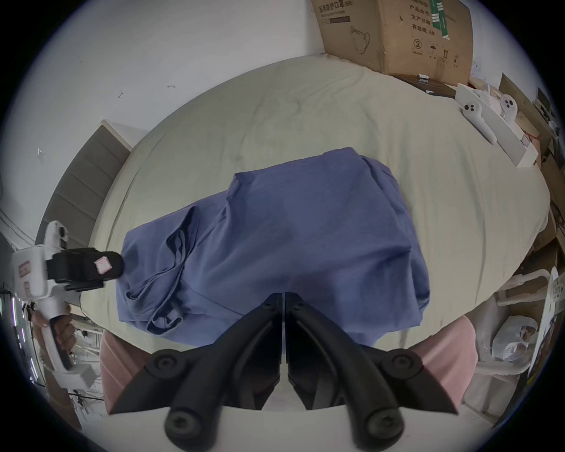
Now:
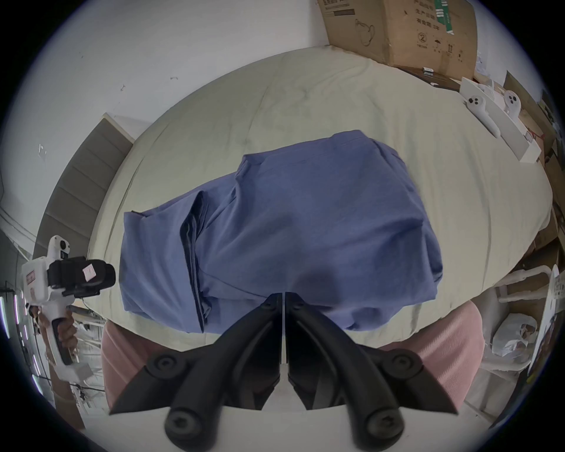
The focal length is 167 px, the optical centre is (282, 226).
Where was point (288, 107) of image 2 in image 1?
[281, 121]
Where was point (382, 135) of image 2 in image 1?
[374, 150]
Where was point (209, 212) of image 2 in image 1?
[199, 231]
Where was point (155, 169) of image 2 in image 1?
[151, 181]
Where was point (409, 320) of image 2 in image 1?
[397, 340]
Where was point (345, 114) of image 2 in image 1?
[338, 128]
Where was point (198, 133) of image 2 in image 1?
[192, 145]
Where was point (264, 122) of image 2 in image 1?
[257, 136]
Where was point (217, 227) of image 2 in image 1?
[208, 247]
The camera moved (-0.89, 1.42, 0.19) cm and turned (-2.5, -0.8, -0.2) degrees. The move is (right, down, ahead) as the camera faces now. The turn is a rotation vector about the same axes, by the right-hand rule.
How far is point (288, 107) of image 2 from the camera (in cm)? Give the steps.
Match in image 1: (281, 121)
Lens distortion: too large to triangulate
Depth ~ 26.2 cm
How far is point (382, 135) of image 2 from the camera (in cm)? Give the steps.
Match in image 1: (374, 150)
Lens distortion: too large to triangulate
Depth ~ 17.9 cm
